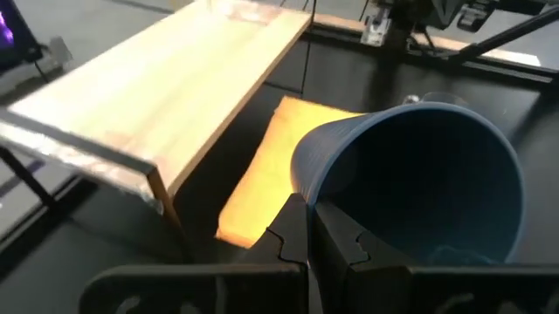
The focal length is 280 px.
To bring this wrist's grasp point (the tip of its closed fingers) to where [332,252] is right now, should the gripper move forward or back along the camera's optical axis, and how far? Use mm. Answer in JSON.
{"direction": "back", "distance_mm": 39}

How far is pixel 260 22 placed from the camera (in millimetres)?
442

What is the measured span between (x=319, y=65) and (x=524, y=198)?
0.58 meters

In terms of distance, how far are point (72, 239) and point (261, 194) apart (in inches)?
9.24

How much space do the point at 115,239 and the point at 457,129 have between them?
0.37 metres

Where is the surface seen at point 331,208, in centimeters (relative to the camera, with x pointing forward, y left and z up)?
(9.1, -1.6, -1.5)

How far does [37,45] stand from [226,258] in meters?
2.58

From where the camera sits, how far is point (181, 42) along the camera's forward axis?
38.1 centimetres

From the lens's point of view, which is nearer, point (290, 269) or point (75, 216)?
point (290, 269)

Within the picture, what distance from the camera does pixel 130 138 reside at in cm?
25.2

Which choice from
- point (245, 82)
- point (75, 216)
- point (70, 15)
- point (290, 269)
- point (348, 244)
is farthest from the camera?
point (70, 15)

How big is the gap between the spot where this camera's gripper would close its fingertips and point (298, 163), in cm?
4.3

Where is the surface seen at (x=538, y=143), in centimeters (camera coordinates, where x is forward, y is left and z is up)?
(49.7, -45.6, 2.9)

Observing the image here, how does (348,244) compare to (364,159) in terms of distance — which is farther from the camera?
(364,159)

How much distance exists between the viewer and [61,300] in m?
0.29

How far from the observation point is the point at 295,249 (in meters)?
0.07

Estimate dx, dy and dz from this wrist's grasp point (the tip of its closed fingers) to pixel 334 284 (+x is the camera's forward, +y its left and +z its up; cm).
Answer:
(-4.0, -0.3, -1.2)

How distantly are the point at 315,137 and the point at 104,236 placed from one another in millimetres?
321

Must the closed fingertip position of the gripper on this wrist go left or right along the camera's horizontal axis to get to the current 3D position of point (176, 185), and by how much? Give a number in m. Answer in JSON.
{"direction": "left", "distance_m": 0.095}

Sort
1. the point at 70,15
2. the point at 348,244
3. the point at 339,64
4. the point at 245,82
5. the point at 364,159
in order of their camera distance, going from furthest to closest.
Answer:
the point at 70,15, the point at 339,64, the point at 245,82, the point at 364,159, the point at 348,244

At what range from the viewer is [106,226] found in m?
0.35

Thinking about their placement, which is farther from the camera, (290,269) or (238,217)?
(238,217)

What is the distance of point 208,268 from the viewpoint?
0.04 m

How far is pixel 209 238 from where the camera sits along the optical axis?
1.137ft

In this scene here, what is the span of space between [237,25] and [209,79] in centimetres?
15.6

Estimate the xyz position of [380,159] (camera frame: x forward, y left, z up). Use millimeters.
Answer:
(183, -64, 1)

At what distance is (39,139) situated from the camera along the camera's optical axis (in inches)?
9.66
